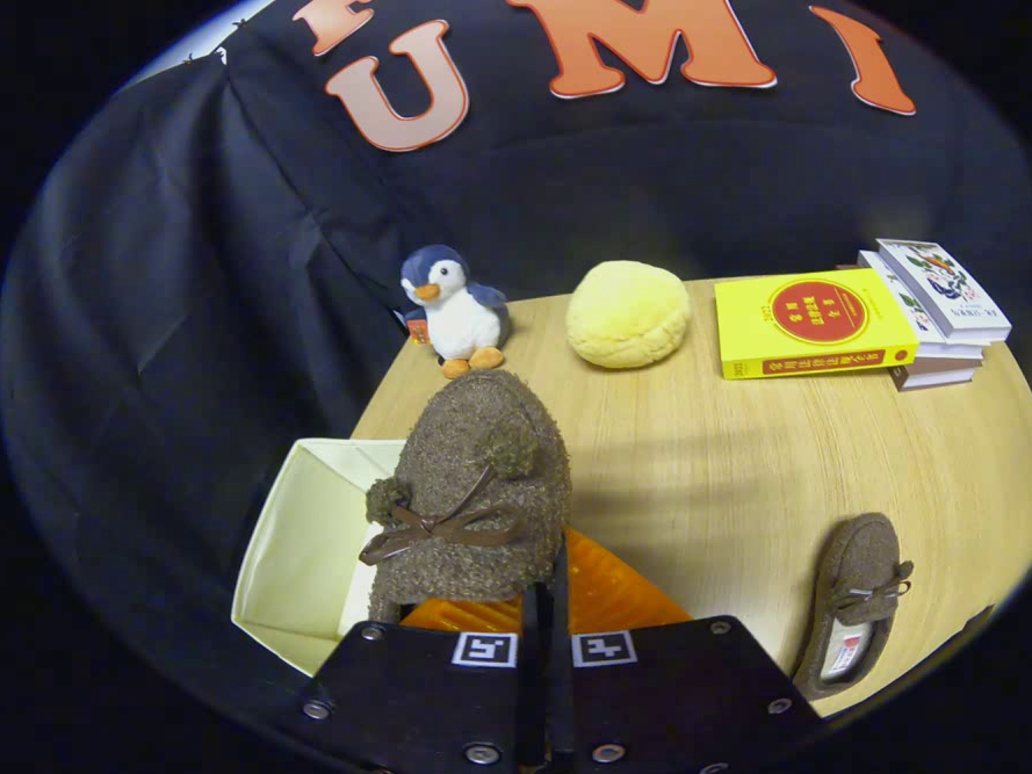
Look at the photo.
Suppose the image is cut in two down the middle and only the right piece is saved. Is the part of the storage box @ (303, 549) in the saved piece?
no
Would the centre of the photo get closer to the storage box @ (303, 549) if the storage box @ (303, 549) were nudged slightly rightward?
yes
